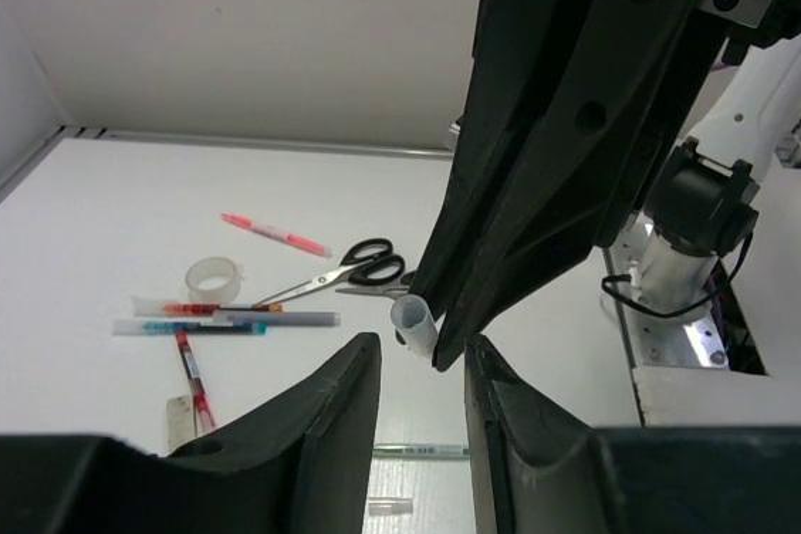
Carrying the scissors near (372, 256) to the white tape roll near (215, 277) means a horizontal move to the left in the frame.
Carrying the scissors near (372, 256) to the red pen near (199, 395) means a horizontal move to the left in the frame.
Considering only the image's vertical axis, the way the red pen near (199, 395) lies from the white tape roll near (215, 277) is down.
